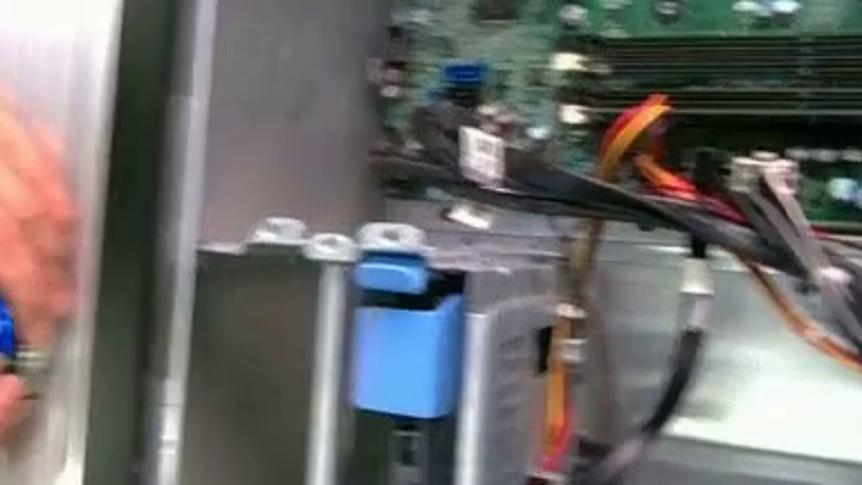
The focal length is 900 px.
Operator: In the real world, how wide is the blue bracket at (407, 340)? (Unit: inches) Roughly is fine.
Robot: 1 inch
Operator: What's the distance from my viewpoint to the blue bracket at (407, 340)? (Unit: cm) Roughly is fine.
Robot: 23 centimetres
